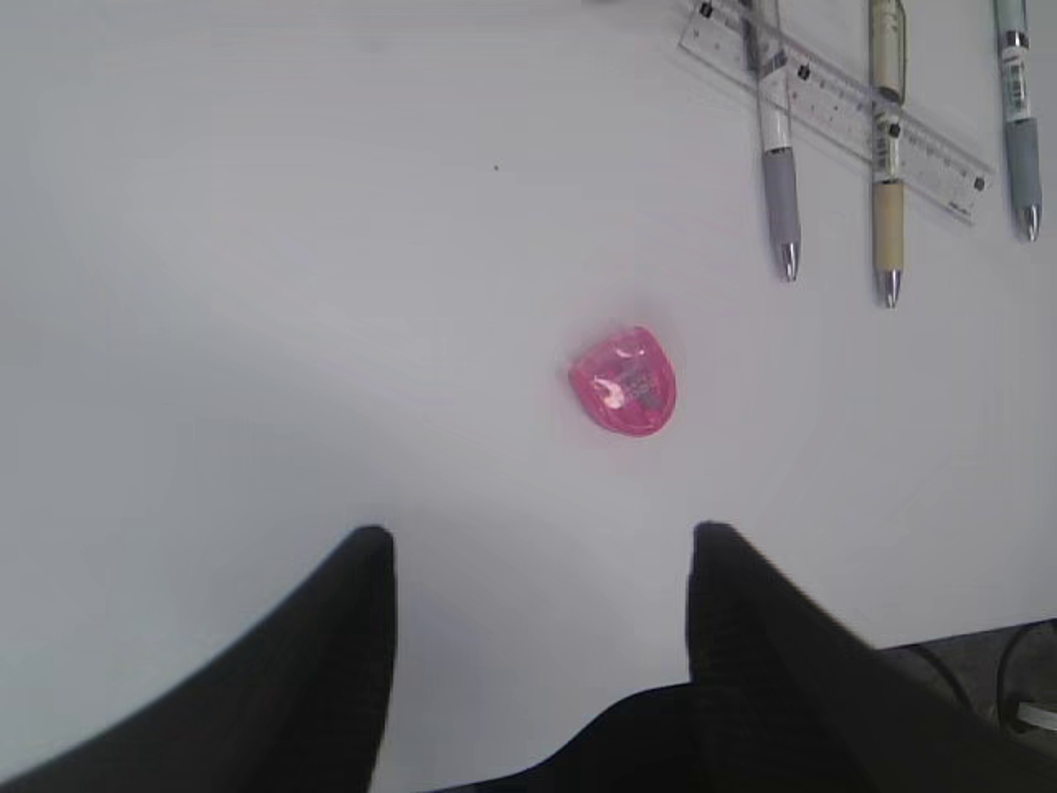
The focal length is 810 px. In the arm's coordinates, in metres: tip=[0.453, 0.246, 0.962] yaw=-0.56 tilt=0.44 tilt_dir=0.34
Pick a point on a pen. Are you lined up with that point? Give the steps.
Pen: at (1021, 128)
Going straight down, the gripper lands at: (394, 435)
Offset right in the picture ≈ 0.285 m
Offset up in the picture ≈ 0.138 m
Picture right, in the arm's axes = (cos(yaw), sin(yaw)) = (cos(-0.56), sin(-0.56)) = (0.847, -0.531)
Picture up, in the arm's axes = (-sin(yaw), cos(yaw)) = (0.531, 0.847)
Move = offset right × picture right + offset up × picture up = 0.285 × (0.847, -0.531) + 0.138 × (0.531, 0.847) = (0.315, -0.034) m
Target = tip + move = (0.453, 0.246) + (0.315, -0.034) = (0.768, 0.212) m
Distance to move = √(0.315² + (-0.034)²) = 0.317 m
Lined up (within 0.02 m)? 0.317 ≥ 0.02, so no
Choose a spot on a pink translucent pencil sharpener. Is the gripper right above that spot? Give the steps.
Pink translucent pencil sharpener: at (621, 380)
Going straight down, the gripper lands at: (394, 435)
Offset right in the picture ≈ 0.087 m
Offset up in the picture ≈ 0.021 m
Picture right, in the arm's axes = (cos(yaw), sin(yaw)) = (cos(-0.56), sin(-0.56)) = (0.847, -0.531)
Picture up, in the arm's axes = (-sin(yaw), cos(yaw)) = (0.531, 0.847)
Move = offset right × picture right + offset up × picture up = 0.087 × (0.847, -0.531) + 0.021 × (0.531, 0.847) = (0.085, -0.028) m
Target = tip + move = (0.453, 0.246) + (0.085, -0.028) = (0.538, 0.218) m
Distance to move = √(0.085² + (-0.028)²) = 0.089 m
Lined up (within 0.02 m)? 0.089 ≥ 0.02, so no
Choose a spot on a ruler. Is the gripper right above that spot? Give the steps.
Ruler: at (831, 103)
Going straight down, the gripper lands at: (394, 435)
Offset right in the picture ≈ 0.187 m
Offset up in the picture ≈ 0.141 m
Picture right, in the arm's axes = (cos(yaw), sin(yaw)) = (cos(-0.56), sin(-0.56)) = (0.847, -0.531)
Picture up, in the arm's axes = (-sin(yaw), cos(yaw)) = (0.531, 0.847)
Move = offset right × picture right + offset up × picture up = 0.187 × (0.847, -0.531) + 0.141 × (0.531, 0.847) = (0.233, 0.020) m
Target = tip + move = (0.453, 0.246) + (0.233, 0.020) = (0.686, 0.266) m
Distance to move = √(0.233² + 0.020²) = 0.234 m
Lined up (within 0.02 m)? 0.234 ≥ 0.02, so no
